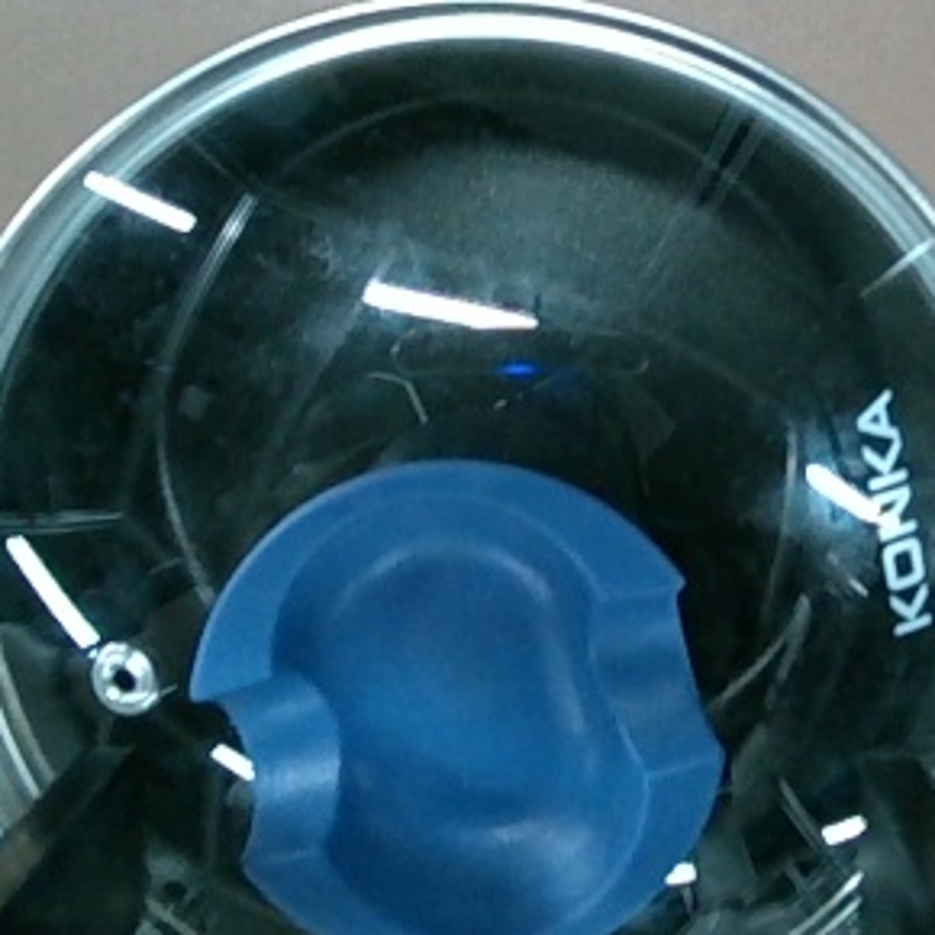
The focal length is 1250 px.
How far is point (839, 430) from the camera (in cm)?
19.3
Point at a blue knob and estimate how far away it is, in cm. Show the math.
Position in the image: (462, 733)
Edges: (250, 785), (689, 645)
Size in the image = √((689 − 250)² + (785 − 645)²) = 461 px
Real size ≈ 5.4 cm
Depth = focal length × real size / size in the image = 1250 × 5.4 / 461 = 14.6 cm
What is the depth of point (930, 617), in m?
0.195
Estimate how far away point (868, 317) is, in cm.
19.2
